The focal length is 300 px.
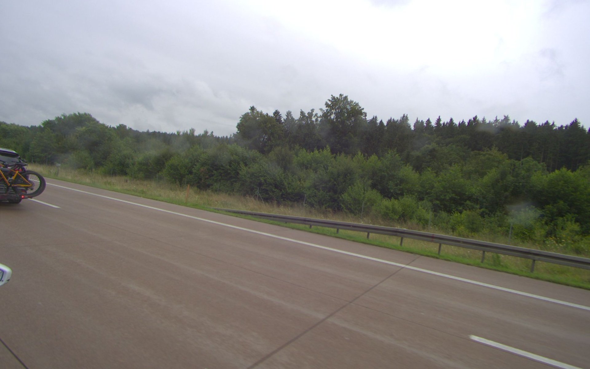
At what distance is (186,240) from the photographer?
749 cm

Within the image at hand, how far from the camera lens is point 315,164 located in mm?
37306

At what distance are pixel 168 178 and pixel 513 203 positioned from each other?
1462 inches

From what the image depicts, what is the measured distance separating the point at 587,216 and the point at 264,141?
212 feet

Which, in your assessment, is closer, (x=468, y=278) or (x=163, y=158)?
(x=468, y=278)

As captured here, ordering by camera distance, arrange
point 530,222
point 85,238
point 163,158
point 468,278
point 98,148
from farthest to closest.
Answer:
point 98,148 → point 163,158 → point 530,222 → point 468,278 → point 85,238

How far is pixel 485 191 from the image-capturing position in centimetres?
2957

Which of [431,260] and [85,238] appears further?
[431,260]

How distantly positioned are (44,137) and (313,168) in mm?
54597

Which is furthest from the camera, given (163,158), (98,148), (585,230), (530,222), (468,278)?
(98,148)

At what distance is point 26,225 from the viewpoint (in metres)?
6.82

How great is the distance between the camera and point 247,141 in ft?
251

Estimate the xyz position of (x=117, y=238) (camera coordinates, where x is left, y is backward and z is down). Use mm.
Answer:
(3951, -6696, 971)

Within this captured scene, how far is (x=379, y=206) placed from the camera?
2946 centimetres

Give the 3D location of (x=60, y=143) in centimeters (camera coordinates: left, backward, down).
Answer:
(4614, -5933, -934)

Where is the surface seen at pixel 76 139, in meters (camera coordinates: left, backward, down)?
(43.86, -60.52, -10.21)

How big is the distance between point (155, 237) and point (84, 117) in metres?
74.2

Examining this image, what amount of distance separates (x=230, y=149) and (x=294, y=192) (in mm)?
14878

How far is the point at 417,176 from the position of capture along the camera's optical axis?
33.0 metres

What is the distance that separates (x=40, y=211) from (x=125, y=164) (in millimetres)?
43660

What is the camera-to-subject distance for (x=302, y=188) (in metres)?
32.2

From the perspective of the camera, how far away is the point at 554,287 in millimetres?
7830

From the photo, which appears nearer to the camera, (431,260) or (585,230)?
(431,260)
